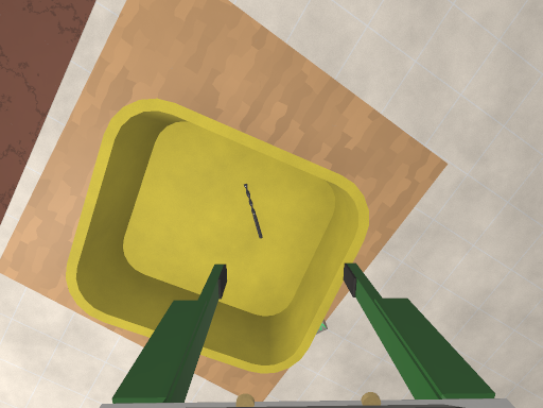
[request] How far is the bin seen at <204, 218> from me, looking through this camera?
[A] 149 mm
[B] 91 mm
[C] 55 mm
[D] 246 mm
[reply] D
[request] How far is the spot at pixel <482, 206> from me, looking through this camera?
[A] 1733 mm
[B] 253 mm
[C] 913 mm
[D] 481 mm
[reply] B
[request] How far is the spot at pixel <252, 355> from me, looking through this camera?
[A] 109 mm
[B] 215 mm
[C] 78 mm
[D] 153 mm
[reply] B
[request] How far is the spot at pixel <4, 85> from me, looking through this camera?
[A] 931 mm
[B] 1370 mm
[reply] A
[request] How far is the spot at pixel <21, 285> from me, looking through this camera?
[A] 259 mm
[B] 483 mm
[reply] A
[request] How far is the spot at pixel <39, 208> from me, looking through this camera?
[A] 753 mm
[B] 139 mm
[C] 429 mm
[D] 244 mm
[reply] D
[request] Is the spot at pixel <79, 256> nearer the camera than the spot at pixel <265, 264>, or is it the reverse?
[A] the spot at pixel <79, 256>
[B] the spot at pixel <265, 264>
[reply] A
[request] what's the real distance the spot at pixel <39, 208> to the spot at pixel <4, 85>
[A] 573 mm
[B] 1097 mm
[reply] B
